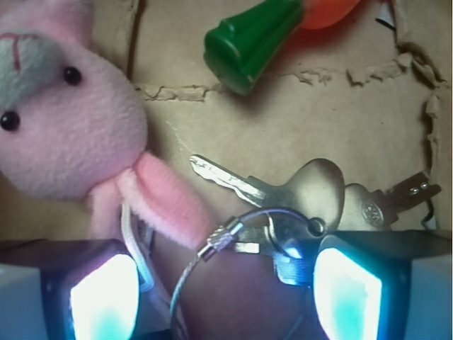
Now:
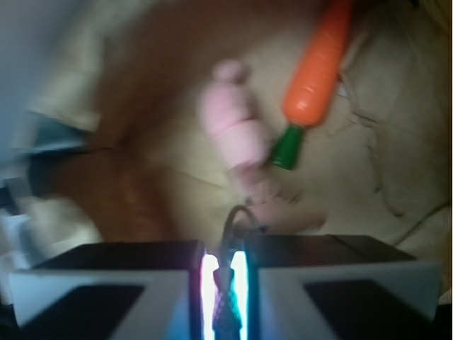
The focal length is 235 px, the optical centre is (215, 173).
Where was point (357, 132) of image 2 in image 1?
[404, 91]
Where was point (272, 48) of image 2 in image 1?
out of view
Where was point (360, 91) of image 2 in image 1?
[410, 19]
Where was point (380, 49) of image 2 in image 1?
out of view
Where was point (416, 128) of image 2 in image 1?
out of view
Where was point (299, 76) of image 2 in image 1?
out of view
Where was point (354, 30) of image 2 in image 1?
out of view
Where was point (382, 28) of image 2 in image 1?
out of view
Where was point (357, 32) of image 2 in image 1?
out of view
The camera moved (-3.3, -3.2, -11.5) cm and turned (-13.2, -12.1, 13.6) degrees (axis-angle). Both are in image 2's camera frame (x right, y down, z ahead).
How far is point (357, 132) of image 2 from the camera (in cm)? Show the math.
In image 1: (404, 91)
Lens distortion: too large to triangulate
Estimated depth ≈ 16.8 cm
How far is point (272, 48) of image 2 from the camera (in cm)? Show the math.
In image 1: out of view, so can't triangulate
Estimated depth ≈ 16.9 cm
